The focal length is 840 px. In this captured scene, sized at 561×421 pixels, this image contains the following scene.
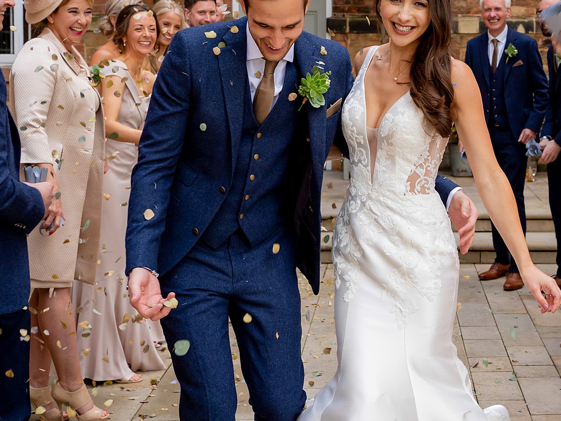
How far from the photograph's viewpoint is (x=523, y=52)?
23.6 feet

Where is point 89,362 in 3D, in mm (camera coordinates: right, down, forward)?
(-1114, 885, 5025)

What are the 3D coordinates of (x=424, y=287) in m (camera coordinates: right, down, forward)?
(0.54, 0.29, 3.12)

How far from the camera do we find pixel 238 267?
297 centimetres

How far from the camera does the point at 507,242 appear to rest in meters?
3.17

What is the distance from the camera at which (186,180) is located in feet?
9.79

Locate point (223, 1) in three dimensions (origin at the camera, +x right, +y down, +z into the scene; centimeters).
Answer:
(-79, -291, 1170)

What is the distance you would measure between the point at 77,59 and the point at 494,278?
14.7ft

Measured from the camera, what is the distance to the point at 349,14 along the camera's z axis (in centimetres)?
1172

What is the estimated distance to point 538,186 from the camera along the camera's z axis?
10.7m

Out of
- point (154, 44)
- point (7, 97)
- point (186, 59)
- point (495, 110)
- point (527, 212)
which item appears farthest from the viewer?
point (527, 212)

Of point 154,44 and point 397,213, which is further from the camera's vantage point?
point 154,44

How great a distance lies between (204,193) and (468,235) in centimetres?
103

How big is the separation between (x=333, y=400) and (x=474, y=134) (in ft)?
3.74

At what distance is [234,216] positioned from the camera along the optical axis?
298 cm

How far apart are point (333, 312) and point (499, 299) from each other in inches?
54.3

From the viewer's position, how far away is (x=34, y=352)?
439 cm

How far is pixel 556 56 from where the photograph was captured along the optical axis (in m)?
6.67

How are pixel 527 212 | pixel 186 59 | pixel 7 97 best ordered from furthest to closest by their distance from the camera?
pixel 527 212 → pixel 7 97 → pixel 186 59

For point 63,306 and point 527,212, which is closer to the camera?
point 63,306

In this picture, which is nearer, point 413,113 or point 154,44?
point 413,113

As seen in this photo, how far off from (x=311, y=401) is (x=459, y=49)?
27.1 feet

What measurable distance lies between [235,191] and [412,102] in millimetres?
786
